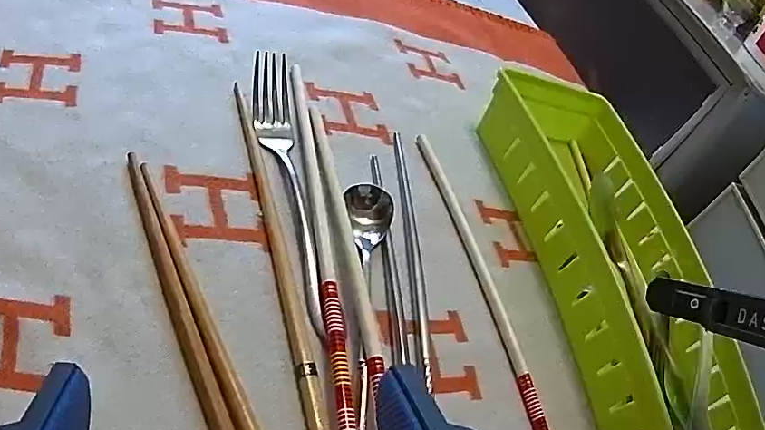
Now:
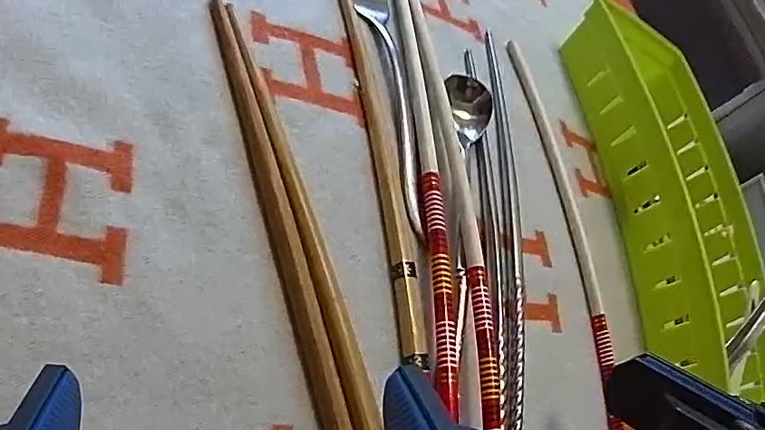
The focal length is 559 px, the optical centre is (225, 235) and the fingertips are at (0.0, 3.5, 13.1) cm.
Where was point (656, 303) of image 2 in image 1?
[590, 350]
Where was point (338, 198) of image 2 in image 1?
[244, 317]
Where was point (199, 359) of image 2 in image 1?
out of view
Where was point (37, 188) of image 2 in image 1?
out of view
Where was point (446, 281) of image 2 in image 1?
[344, 374]
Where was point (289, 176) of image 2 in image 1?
[197, 306]
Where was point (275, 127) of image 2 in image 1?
[185, 266]
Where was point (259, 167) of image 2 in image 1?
[172, 302]
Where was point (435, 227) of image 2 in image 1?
[333, 329]
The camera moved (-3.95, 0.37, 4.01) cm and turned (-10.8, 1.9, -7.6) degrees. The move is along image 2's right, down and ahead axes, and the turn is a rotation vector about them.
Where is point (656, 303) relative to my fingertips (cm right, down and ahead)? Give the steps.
Match in image 1: (590, 350)
Lens distortion: too large to triangulate
Depth: about 21.1 cm
Right of the camera: about 21.0 cm
Down from the camera: about 3.3 cm
From the fingertips = (right, down, depth) - fingertips = (21.0, 3.3, 21.1) - (0.0, 3.5, 13.1) = (21.0, -0.2, 8.0) cm
Would closing now pinch that exact spot? no
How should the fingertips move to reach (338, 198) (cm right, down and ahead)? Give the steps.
Match in image 1: (244, 317)
Lens distortion: small
With the camera's turn undone = (244, 317) rotated by (10.8, -1.9, 7.6) degrees = (221, 212)
Shift in x = 221 - 338 = -117 px
Pixels from centre = 221 - 225 = -4 px
Depth = (focal length * move right - pixels from centre * move ahead) / shift = (559 * (-3.95) - (-4) * 4.01) / (-117) = (-2208.05 - (-16.04)) / (-117) = -2192.01 / (-117) = 18.7 cm
Right of the camera = (x - centre x) * depth / focal length = (338 - 225) * 18.7 / 559 = 3.8 cm
Down from the camera = (y - centre y) * depth / focal length = (198 - 235) * 18.7 / 559 = -1.2 cm
From the fingertips = (right, down, depth) - fingertips = (3.8, -1.2, 18.7) - (0.0, 3.5, 13.1) = (3.8, -4.7, 5.6) cm
Would closing now pinch that exact spot? no
